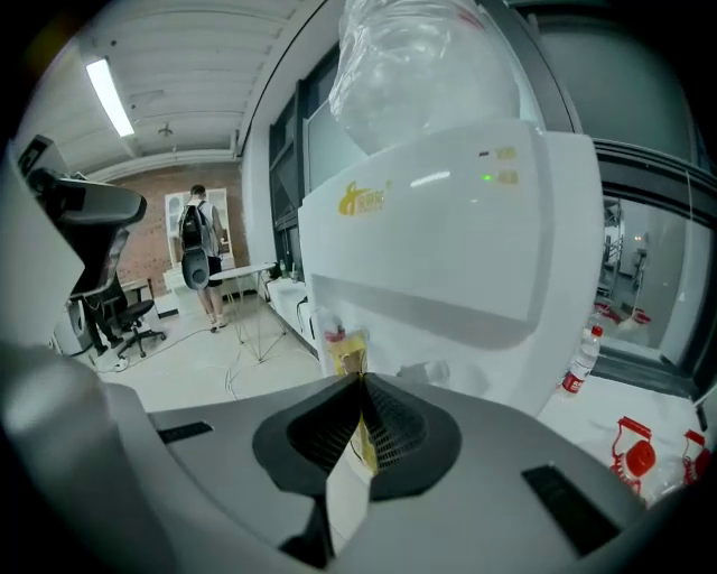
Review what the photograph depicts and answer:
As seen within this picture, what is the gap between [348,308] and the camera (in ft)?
0.787

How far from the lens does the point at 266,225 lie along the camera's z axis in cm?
216.0

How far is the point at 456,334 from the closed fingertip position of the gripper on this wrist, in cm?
8.7

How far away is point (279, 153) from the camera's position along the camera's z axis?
1.617 m

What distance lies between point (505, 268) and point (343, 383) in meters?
0.111

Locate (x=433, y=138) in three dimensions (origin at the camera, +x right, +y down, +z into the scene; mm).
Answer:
(43, -90, 77)

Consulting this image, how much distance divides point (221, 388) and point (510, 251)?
4.657 ft

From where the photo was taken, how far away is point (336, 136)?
1.016m

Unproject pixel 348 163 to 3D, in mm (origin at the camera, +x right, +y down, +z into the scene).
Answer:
(-87, -867, 1008)

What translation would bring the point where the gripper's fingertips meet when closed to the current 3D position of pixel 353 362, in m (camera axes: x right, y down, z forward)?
(0.001, -0.001, 0.008)

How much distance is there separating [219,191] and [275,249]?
164.3 centimetres

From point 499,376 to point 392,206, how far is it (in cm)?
14.3

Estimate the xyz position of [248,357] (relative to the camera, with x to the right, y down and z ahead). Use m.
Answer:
(-0.920, 0.554, 1.168)

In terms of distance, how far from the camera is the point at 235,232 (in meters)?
2.582

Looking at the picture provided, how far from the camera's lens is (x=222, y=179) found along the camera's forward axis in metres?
2.219

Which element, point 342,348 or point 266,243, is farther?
point 266,243

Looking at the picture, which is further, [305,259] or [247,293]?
[247,293]

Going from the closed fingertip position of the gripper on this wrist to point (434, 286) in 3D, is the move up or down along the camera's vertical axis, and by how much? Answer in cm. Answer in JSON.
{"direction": "up", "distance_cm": 5.4}

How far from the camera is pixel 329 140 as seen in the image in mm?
1078

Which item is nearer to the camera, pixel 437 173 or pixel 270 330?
pixel 437 173

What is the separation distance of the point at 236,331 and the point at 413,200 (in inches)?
81.47

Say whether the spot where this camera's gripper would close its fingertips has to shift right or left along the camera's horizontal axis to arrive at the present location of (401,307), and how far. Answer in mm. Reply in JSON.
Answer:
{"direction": "right", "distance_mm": 47}

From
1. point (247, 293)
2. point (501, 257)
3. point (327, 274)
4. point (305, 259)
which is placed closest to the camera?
point (501, 257)

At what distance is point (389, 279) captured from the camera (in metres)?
0.126

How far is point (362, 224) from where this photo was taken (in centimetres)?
13.3

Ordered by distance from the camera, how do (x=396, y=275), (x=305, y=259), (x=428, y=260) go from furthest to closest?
(x=305, y=259) > (x=396, y=275) > (x=428, y=260)

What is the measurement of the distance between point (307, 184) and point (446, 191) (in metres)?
1.741
